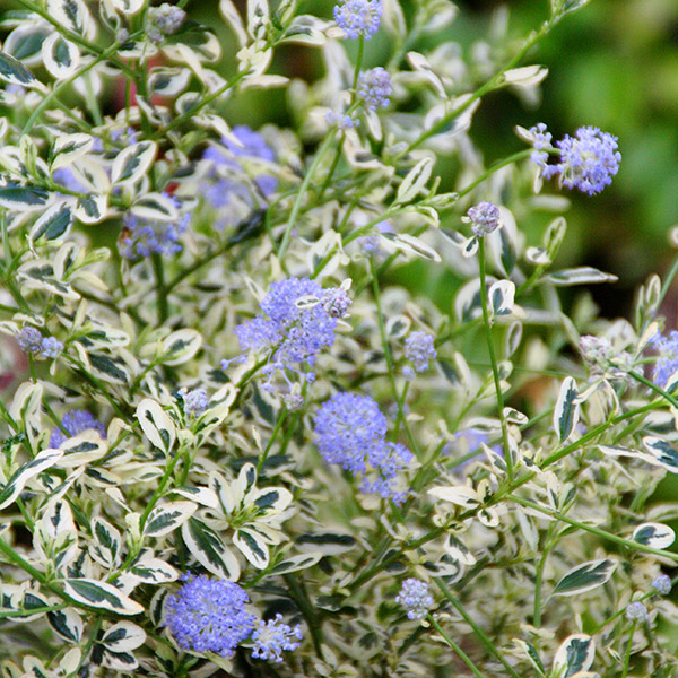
is the camera less than 20 centimetres away from the white-edged leaf at (x=101, y=596) no
how far between the green stem at (x=494, y=359) and the spot at pixel (x=248, y=505)
(in cm) No need to be exact. Write numbers in words. eight centimetres
Work out how far the blue flower cluster at (x=294, y=322) is from the camera's viewpoint. (in cm) No need to be exact. Write numbers in words. thirty-three centimetres
Give me the range from the camera to the green stem at (x=494, y=359). (in cm) No need to be exact. Write numbers in words. thirty-three centimetres
The spot at pixel (x=71, y=449) — depth? (in cm) No need to be exact. Write numbers in words. thirty-four centimetres
The spot at pixel (x=248, y=505): more than 70 centimetres from the lens or not? no
